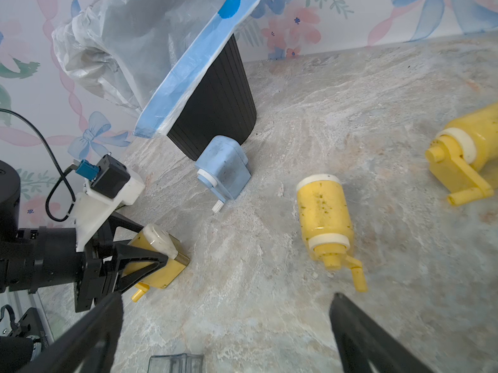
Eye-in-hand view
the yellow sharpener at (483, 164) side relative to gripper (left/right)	Right
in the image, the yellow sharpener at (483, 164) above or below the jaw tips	Above
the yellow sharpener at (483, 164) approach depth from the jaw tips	0.113 m
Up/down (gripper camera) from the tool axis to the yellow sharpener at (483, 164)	Up
